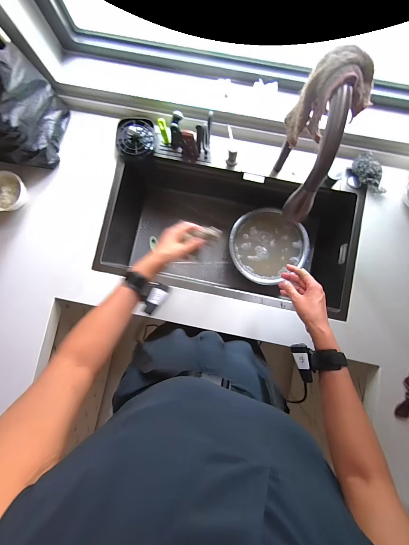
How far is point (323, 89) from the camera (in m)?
0.350
